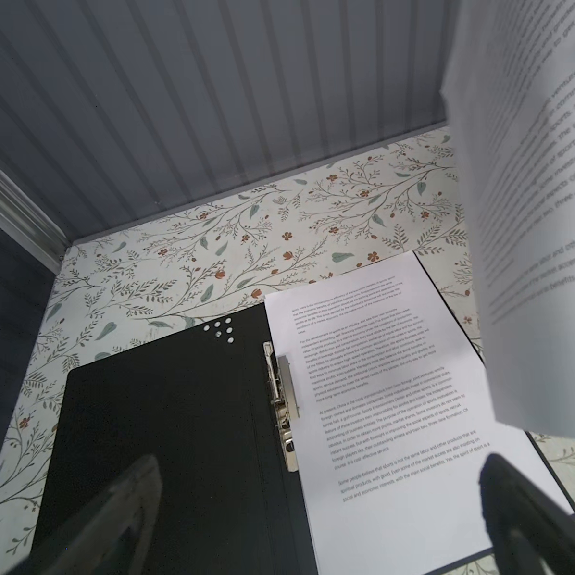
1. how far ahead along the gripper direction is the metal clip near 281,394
About 20.8 centimetres, forward only.
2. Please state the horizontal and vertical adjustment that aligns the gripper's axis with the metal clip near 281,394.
Move 3.7 centimetres left and 16.9 centimetres down.
